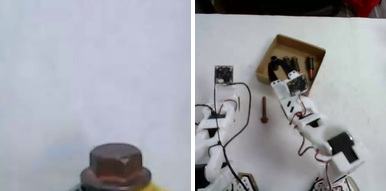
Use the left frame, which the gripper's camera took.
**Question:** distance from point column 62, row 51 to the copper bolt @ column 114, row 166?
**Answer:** 0.102 m

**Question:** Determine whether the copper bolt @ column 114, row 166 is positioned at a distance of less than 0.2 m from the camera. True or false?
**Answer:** true

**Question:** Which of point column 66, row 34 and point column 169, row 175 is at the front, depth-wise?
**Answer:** point column 169, row 175

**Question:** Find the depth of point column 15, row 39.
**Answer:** 0.212 m

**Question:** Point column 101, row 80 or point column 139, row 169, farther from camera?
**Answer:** point column 101, row 80

